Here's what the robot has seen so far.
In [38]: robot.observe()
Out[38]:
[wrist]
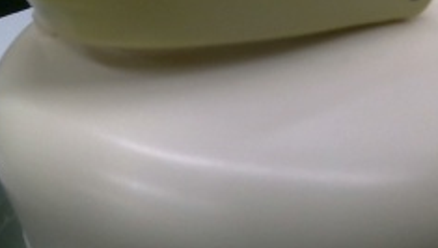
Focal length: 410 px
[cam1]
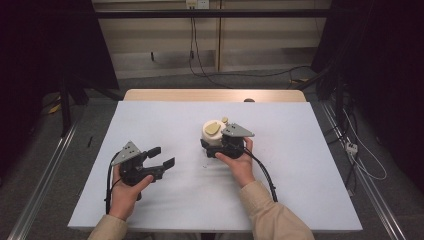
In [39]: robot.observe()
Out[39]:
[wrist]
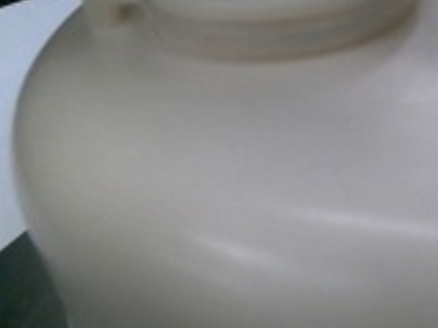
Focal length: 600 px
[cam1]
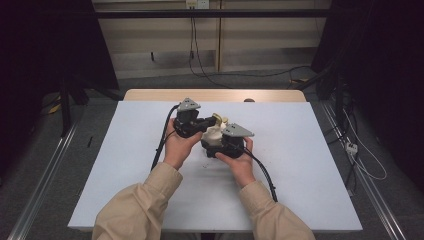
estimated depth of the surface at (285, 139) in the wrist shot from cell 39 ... 2.1 in
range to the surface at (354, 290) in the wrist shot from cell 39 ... 1.7 in
